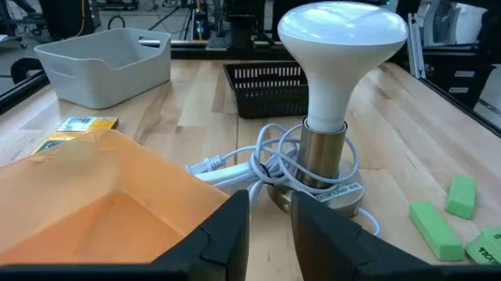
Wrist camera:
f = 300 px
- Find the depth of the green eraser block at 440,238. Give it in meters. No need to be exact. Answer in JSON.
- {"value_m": 0.26}
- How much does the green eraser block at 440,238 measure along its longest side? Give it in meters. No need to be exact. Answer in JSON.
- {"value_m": 0.06}
